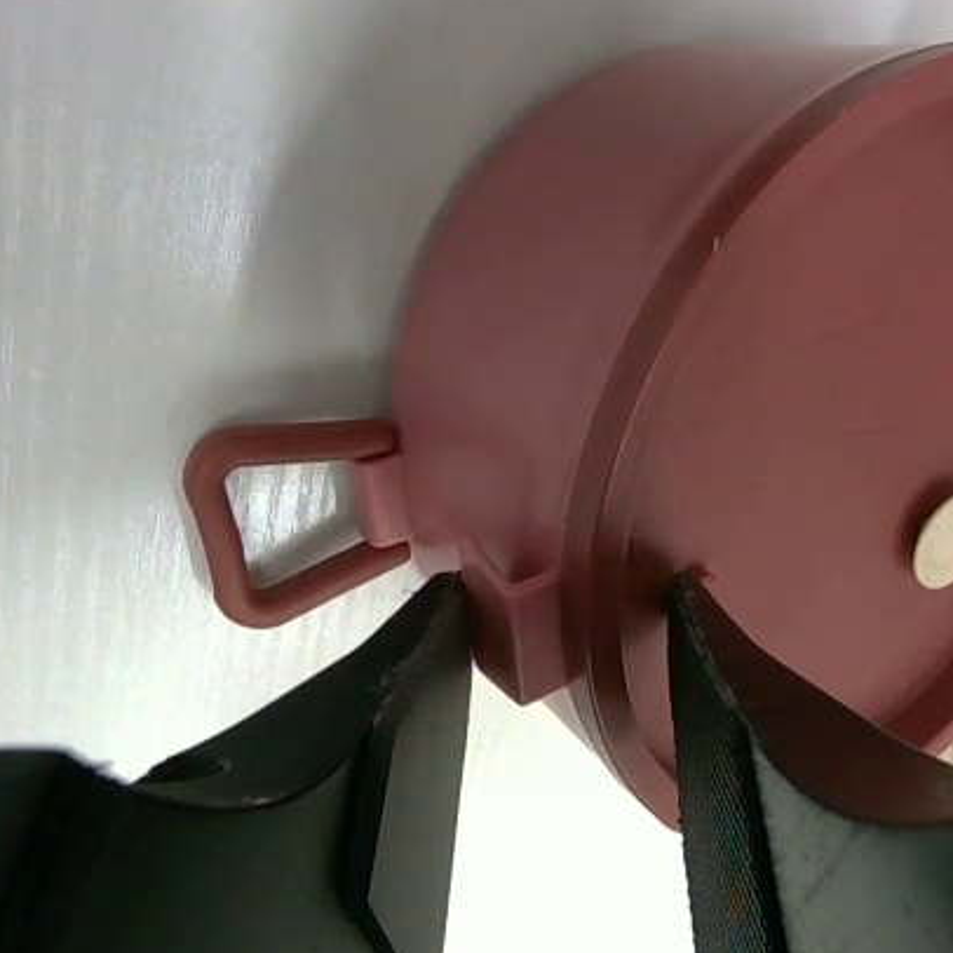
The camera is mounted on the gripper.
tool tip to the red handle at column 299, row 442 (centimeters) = 5.2
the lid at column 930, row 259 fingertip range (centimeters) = 8.2
